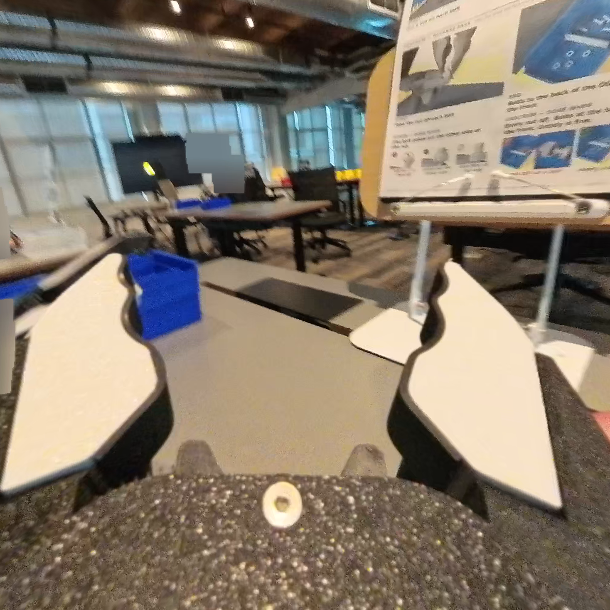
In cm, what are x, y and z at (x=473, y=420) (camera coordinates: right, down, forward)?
(3.2, 2.1, 7.0)

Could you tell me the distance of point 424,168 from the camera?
1.406 ft

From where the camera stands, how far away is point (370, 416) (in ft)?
1.081

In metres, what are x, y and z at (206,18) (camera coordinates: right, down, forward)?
(-1.362, -3.974, 4.117)

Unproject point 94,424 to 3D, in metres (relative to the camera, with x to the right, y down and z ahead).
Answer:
(-0.040, 0.022, 0.063)

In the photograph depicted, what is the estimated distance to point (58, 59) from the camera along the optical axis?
3843 millimetres

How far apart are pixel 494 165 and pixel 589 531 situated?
1.348 ft

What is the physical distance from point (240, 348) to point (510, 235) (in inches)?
62.72

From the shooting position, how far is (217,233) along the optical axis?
11.830 ft

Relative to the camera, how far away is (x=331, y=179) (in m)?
3.780

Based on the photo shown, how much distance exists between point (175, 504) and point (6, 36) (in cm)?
532.5

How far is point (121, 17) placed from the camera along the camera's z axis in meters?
3.761

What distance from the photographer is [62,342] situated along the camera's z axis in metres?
0.077

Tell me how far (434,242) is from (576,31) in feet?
12.726

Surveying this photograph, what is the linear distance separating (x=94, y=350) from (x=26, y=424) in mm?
18

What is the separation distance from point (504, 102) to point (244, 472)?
452mm

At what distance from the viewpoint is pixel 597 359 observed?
38.3 cm

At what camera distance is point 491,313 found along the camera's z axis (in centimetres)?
9.4
